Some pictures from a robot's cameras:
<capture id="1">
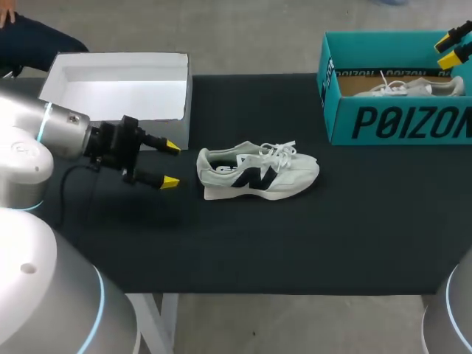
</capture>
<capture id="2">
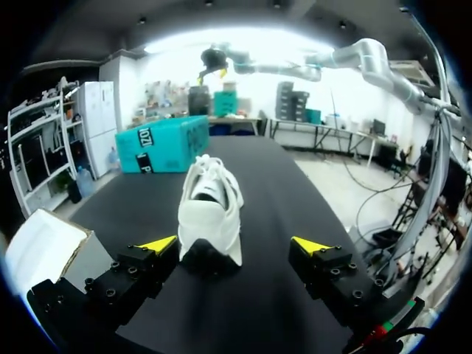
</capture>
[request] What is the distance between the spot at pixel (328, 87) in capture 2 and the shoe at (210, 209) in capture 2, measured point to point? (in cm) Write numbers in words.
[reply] three hundred seventy-one centimetres
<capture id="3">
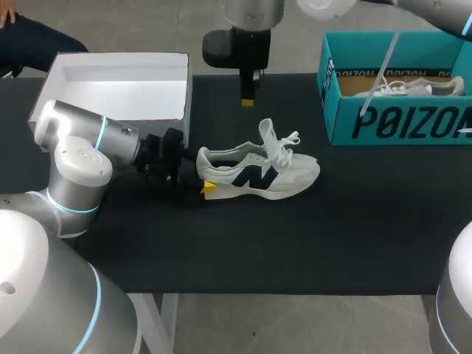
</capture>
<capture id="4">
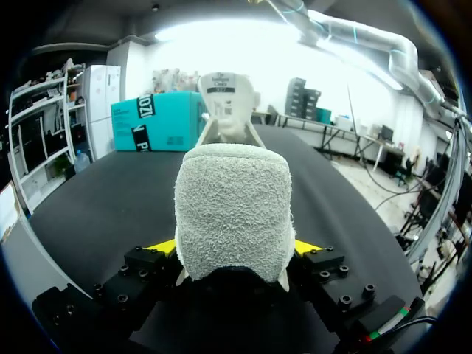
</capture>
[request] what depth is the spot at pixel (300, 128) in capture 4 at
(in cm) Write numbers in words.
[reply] two hundred ninety-eight centimetres
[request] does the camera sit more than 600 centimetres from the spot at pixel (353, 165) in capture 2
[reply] no
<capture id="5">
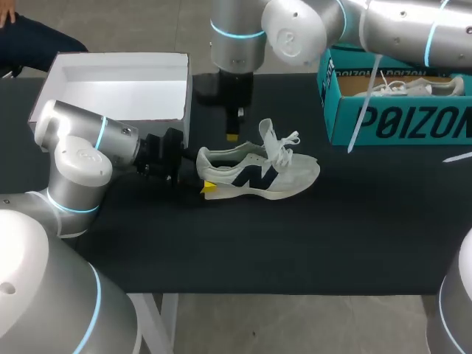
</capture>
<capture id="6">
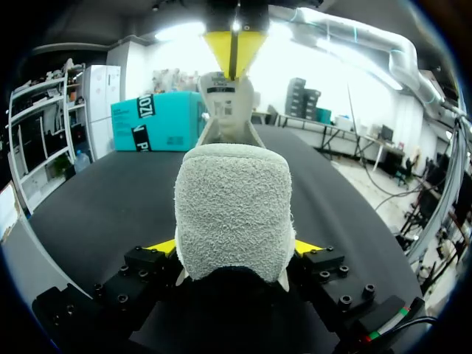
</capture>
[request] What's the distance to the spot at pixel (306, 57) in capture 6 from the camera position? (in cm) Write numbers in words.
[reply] two hundred sixteen centimetres
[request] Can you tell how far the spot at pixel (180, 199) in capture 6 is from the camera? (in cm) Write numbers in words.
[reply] seven centimetres
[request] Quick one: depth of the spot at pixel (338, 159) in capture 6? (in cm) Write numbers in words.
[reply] two hundred ninety-two centimetres
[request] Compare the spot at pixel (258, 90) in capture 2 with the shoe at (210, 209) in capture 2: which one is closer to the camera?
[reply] the shoe at (210, 209) in capture 2
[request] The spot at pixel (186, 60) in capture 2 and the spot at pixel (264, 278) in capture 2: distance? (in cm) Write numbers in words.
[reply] three hundred sixty-nine centimetres
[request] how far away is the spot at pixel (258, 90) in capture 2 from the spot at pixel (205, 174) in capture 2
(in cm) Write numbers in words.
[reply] three hundred eight centimetres
